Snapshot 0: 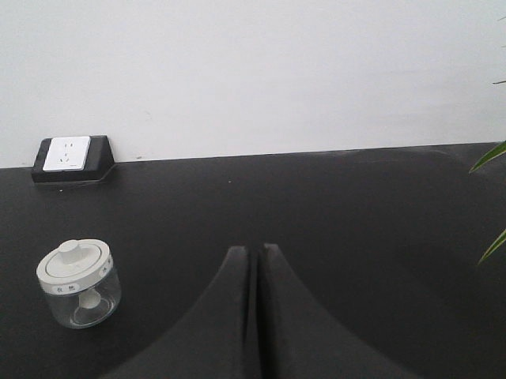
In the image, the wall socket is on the left.
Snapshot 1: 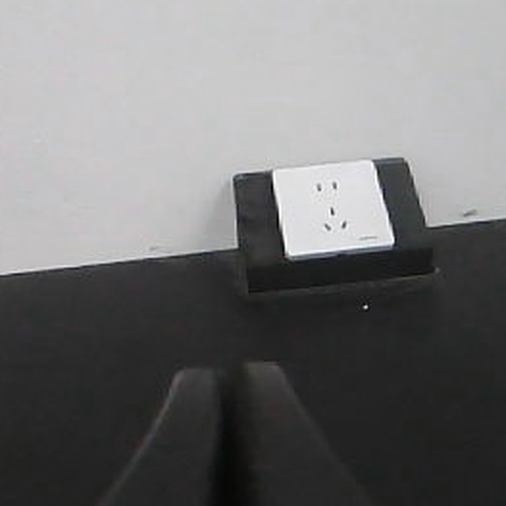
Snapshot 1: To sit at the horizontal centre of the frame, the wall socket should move left.
